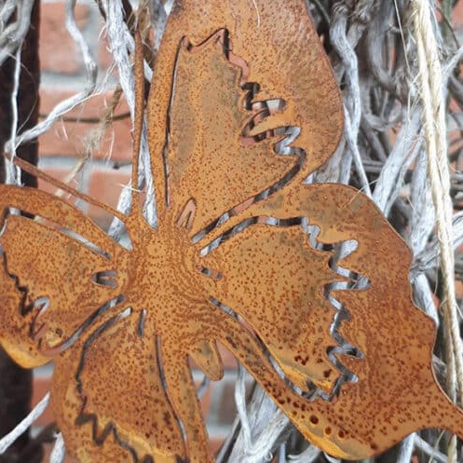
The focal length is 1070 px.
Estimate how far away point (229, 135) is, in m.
0.484
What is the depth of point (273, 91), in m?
0.471
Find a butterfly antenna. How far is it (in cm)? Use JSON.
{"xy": [137, 117], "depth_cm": 51.8}
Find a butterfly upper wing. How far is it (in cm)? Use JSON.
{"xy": [27, 265], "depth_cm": 53.8}
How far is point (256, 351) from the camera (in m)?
0.491
